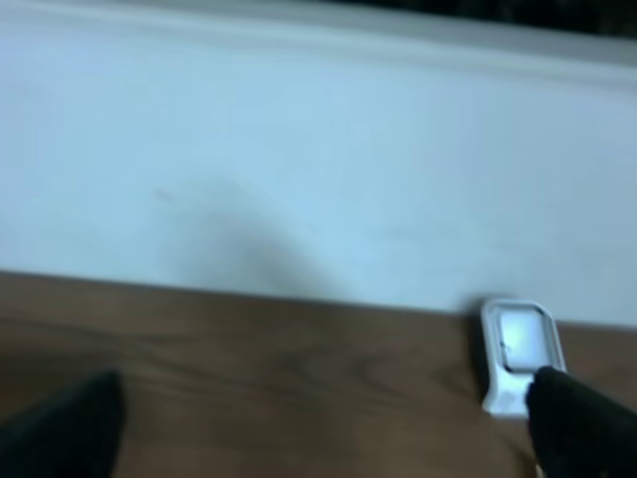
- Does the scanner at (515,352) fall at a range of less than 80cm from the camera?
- yes
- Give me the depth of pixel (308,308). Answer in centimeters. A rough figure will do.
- 62cm
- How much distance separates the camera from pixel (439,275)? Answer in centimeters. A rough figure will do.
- 57cm
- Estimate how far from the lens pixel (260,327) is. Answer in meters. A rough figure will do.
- 0.59m
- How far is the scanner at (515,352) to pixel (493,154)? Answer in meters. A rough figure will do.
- 0.24m
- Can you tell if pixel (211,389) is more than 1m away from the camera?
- no
